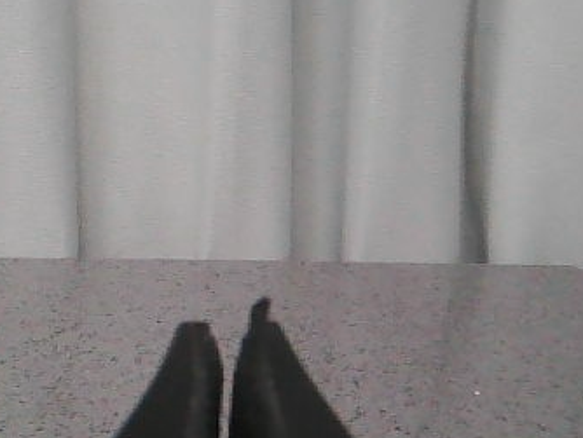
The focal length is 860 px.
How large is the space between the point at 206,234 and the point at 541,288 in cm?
24.4

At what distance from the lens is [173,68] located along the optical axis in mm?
625

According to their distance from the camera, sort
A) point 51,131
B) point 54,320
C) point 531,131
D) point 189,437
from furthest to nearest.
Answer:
point 531,131 → point 51,131 → point 54,320 → point 189,437

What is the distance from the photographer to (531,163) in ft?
2.20

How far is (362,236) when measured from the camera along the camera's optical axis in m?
0.67

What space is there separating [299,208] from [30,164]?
206 mm

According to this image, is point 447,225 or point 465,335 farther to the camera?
point 447,225

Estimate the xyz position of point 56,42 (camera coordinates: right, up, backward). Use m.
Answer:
(-0.166, 0.124, -0.591)

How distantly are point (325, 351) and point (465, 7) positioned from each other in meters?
0.29

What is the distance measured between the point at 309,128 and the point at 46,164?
0.653 feet

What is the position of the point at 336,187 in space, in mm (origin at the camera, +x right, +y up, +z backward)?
(34, 24, -669)

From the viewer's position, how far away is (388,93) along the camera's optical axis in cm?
62.8

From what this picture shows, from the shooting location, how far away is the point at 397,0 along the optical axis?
1.983 feet

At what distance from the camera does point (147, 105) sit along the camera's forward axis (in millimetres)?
634

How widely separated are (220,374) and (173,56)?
0.55m

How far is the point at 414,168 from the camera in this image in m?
0.66

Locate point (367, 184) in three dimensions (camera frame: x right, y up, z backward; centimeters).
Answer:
(5.7, 2.6, -65.1)

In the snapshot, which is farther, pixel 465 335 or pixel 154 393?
pixel 465 335

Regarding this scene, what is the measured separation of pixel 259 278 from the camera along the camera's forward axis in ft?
2.03

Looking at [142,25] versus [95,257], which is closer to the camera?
[142,25]

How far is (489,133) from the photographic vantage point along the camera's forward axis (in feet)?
2.21

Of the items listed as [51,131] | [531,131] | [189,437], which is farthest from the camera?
[531,131]
